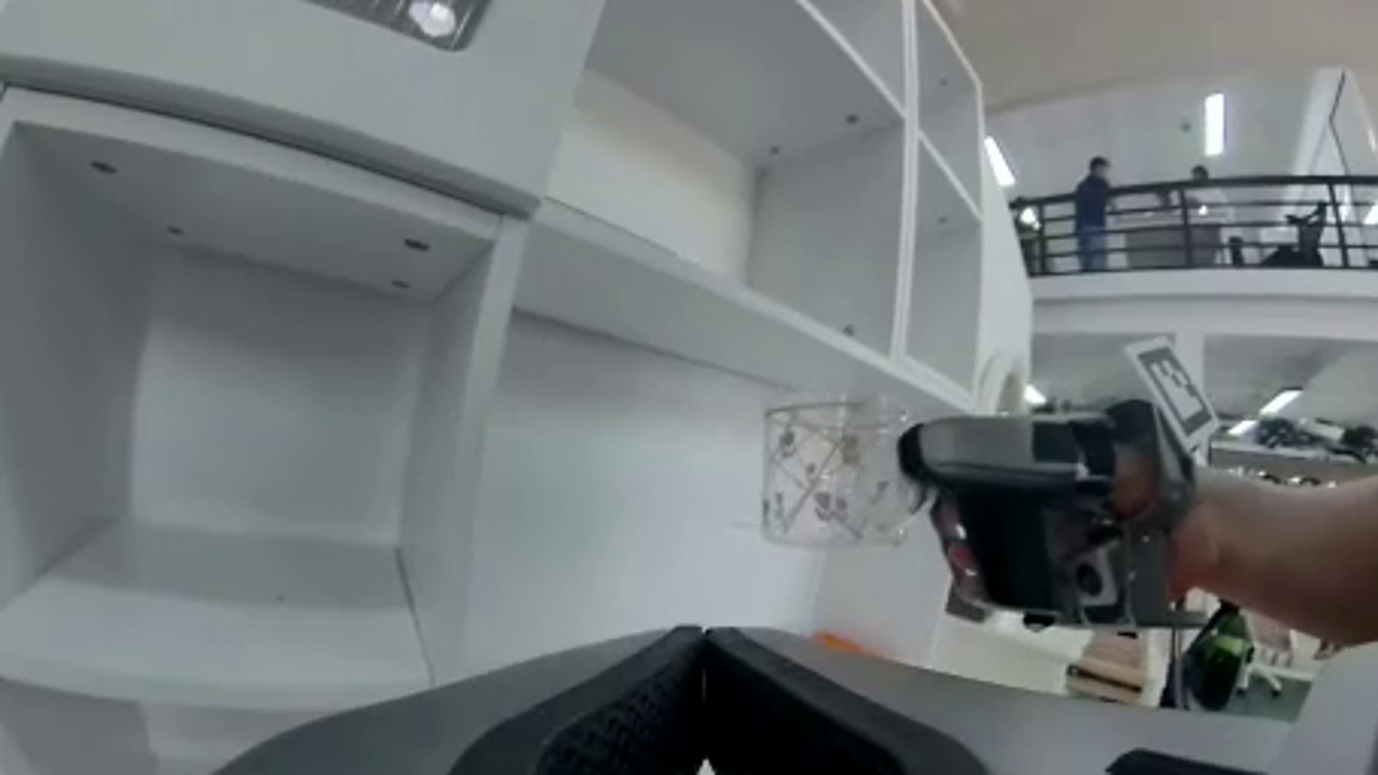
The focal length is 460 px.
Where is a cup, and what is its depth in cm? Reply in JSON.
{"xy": [834, 473], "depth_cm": 22.4}
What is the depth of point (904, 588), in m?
0.69
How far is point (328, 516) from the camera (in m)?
0.35
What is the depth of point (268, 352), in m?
0.31
